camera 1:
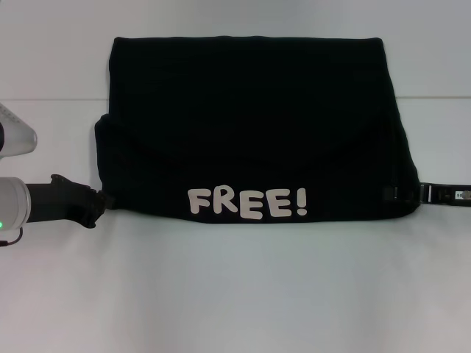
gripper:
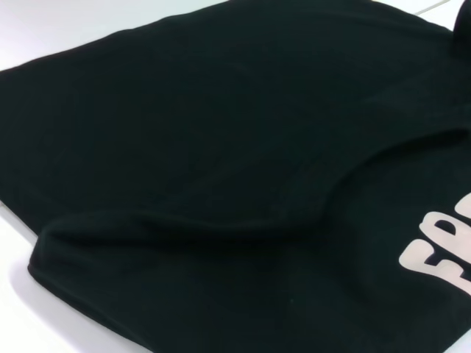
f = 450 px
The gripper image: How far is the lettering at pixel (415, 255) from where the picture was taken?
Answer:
279 millimeters
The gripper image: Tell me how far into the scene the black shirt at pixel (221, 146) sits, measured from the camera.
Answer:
363 millimeters
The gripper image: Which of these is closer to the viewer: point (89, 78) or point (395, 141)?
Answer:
point (395, 141)
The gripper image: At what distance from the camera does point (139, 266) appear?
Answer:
274 millimeters
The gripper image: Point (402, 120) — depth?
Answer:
384 millimeters
